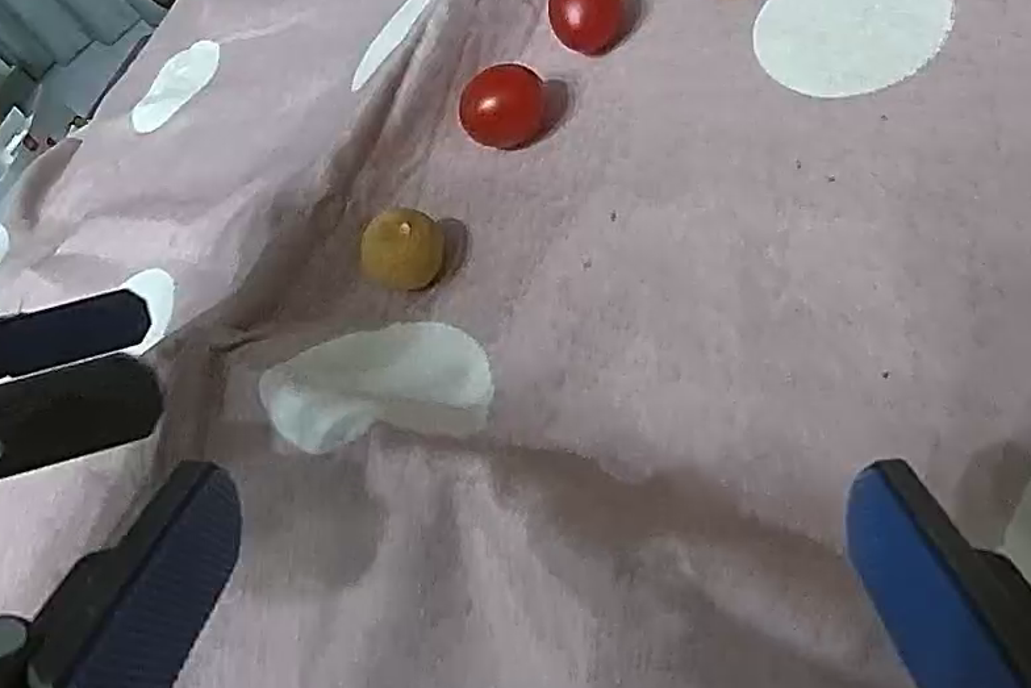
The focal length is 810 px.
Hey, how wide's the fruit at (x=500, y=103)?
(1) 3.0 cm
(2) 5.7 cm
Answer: 1
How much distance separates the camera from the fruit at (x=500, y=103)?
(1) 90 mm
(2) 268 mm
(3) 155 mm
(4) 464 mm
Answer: 2
